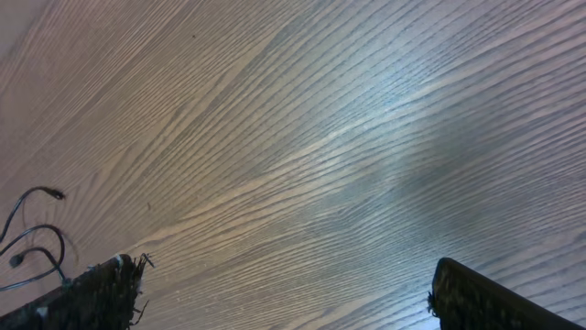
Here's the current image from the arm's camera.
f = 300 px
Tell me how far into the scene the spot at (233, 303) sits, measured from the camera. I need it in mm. 365 mm
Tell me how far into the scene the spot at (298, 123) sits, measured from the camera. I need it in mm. 309 mm
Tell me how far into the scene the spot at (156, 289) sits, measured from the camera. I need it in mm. 410 mm
